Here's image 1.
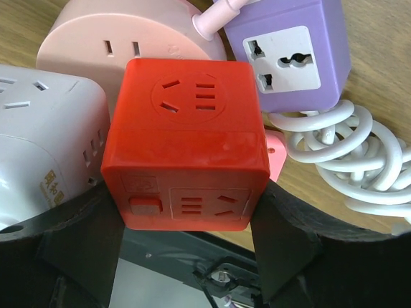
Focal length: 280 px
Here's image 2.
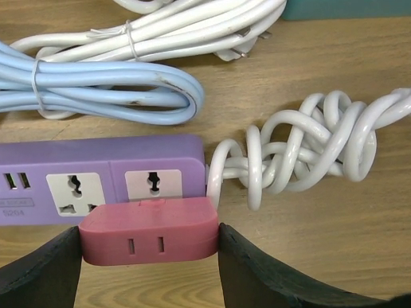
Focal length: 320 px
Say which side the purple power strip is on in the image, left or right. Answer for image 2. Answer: Left.
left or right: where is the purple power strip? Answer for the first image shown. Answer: Right.
